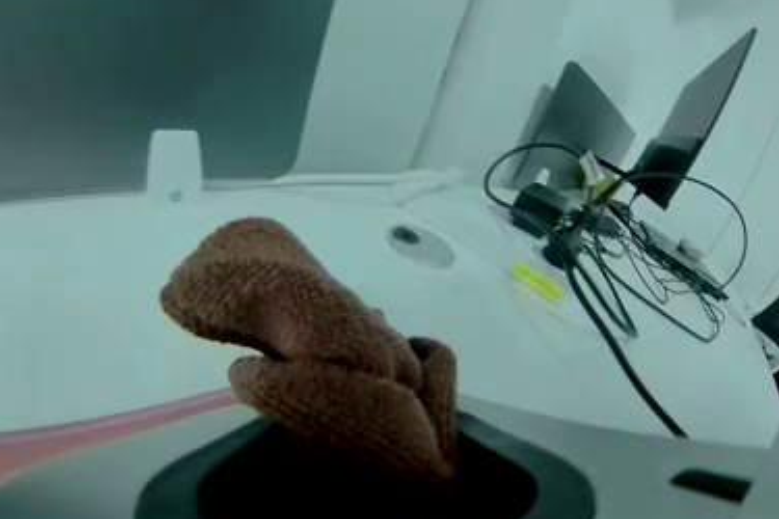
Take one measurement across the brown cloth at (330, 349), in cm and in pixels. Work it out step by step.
Actual size ~ 3.4 cm
Opposite edges: (276, 423), (363, 306)
Apparent size = sqrt((363 - 276)**2 + (423 - 306)**2) = 146 px
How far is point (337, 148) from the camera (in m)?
0.600
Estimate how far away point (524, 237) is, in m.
0.286
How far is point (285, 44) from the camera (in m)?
0.203
